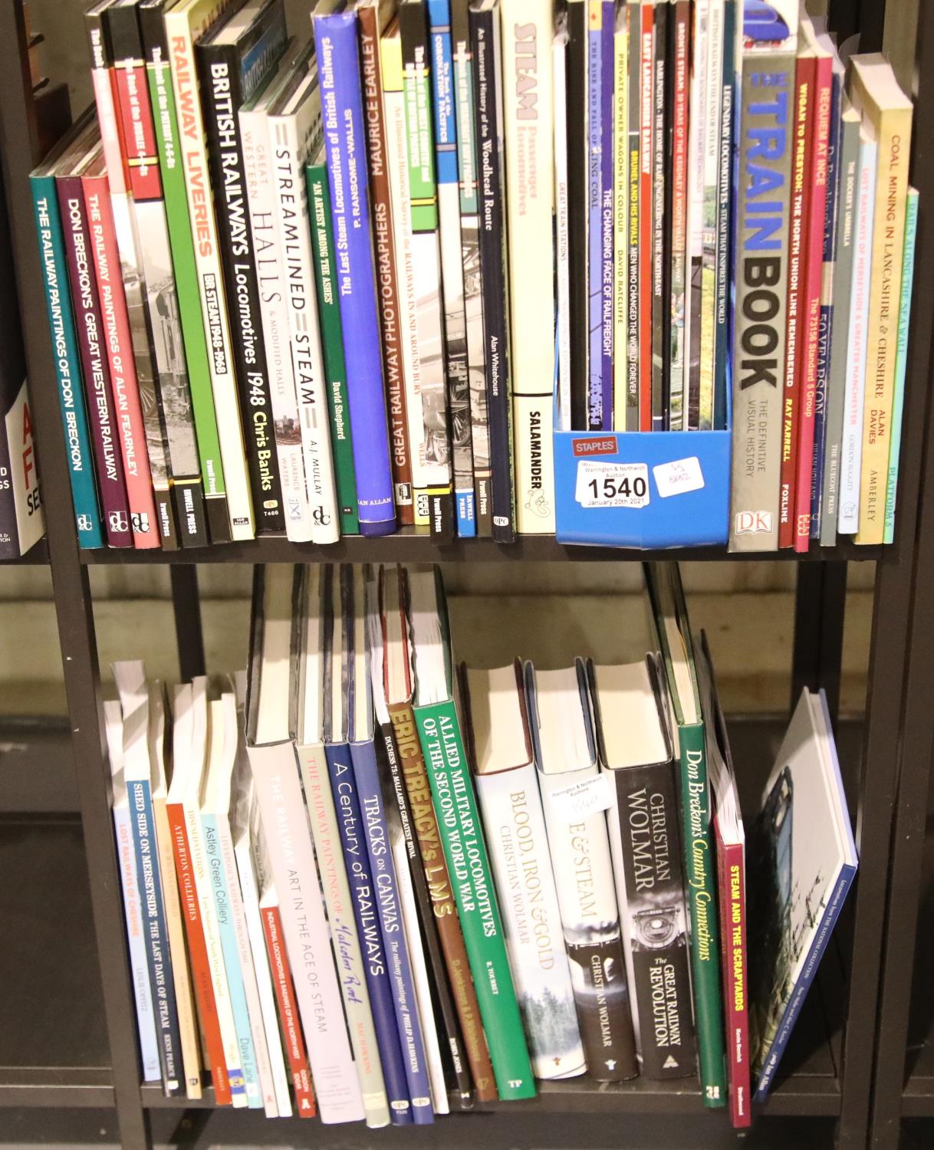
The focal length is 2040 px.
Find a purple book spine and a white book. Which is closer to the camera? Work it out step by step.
Purple book spine: at (354, 264), depth: about 115.9 cm
White book: at (294, 850), depth: about 130.3 cm
Compare the depths: 115.9 < 130.3
Closer to the camera: purple book spine
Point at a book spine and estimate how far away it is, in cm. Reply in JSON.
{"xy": [207, 274], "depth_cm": 116.9}
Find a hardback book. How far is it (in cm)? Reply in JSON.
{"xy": [333, 846], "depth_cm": 130.0}
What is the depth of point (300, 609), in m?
1.346
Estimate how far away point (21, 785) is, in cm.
162.6
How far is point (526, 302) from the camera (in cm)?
117.0
